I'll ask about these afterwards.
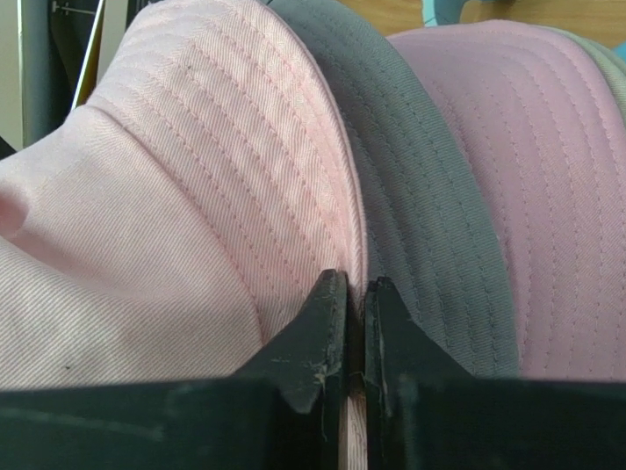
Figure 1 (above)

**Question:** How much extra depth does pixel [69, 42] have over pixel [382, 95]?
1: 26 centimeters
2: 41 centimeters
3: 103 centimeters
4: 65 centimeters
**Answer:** 2

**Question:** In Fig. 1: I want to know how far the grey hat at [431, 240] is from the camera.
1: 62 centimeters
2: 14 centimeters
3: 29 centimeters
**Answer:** 2

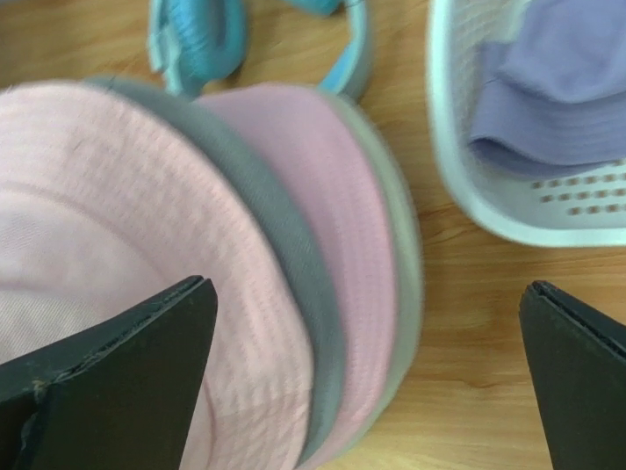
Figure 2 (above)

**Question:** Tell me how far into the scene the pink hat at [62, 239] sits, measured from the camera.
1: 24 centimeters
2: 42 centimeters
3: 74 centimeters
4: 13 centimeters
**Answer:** 1

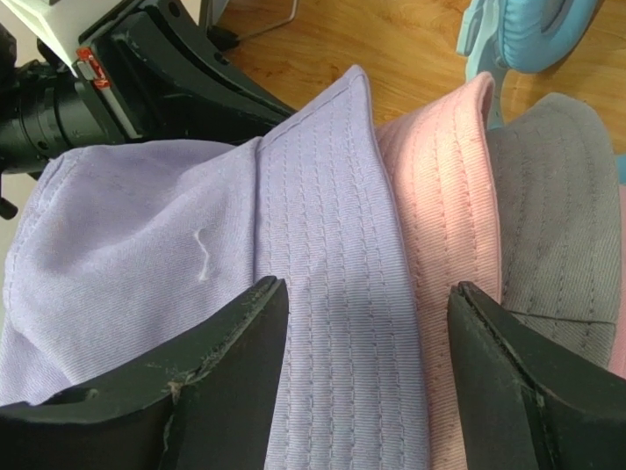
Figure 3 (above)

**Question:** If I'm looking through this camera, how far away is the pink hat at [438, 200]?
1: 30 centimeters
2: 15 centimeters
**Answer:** 2

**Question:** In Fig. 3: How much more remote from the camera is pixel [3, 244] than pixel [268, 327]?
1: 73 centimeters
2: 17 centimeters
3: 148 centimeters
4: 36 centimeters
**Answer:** 1

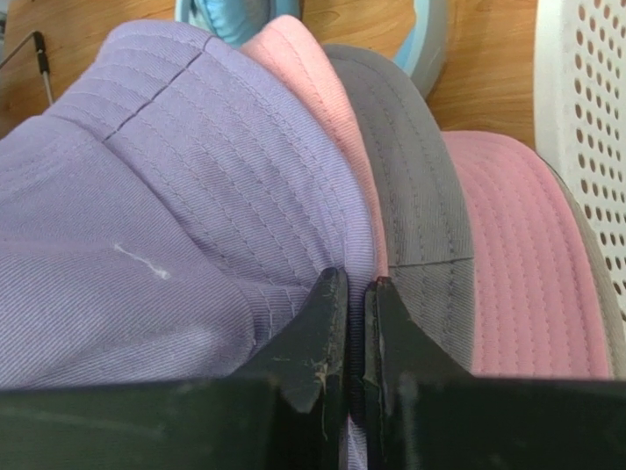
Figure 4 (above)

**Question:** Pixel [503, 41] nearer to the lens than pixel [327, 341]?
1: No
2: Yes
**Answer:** 1

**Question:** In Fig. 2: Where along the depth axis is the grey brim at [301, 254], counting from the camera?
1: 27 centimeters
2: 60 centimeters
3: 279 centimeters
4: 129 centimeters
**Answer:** 1

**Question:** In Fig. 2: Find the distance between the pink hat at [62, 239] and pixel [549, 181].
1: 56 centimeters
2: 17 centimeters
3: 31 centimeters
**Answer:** 3

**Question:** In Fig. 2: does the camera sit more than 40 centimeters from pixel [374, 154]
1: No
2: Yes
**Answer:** 1

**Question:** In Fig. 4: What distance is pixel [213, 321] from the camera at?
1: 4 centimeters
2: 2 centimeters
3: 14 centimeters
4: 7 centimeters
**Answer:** 3

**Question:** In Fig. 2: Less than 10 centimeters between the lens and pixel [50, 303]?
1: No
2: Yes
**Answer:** 1

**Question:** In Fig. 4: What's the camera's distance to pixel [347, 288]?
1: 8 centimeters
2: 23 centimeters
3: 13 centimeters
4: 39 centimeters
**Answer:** 3

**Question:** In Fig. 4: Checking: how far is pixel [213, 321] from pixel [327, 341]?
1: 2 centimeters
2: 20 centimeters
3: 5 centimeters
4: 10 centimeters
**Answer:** 3

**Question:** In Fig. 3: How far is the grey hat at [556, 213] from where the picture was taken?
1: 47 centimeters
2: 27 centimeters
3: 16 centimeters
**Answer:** 3

